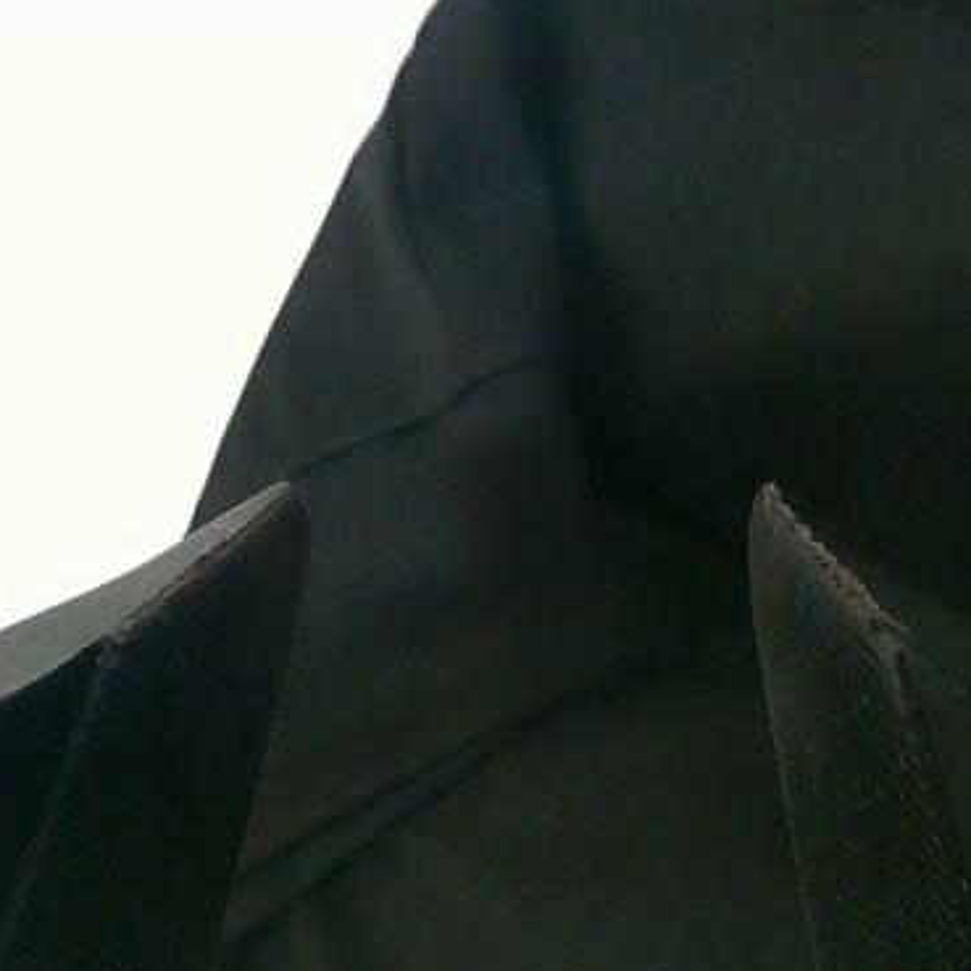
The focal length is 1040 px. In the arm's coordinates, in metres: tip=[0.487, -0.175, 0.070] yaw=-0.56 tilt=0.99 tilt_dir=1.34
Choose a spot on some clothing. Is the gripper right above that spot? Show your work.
Clothing: at (946, 196)
Going straight down, the gripper lands at: (651, 480)
Offset right in the image ≈ 0.053 m
Offset up in the image ≈ 0.050 m
Image right, in the arm's axes = (cos(yaw), sin(yaw)) = (cos(-0.56), sin(-0.56)) = (0.847, -0.531)
Image up, in the arm's axes = (-sin(yaw), cos(yaw)) = (0.531, 0.847)
Move = offset right × image right + offset up × image up = 0.053 × (0.847, -0.531) + 0.050 × (0.531, 0.847) = (0.071, 0.014) m
New position = tip + move = (0.487, -0.175) + (0.071, 0.014) = (0.558, -0.161) m
Distance to move = √(0.071² + 0.014²) = 0.072 m
Lined up (within 0.02 m)? 0.072 ≥ 0.02, so no
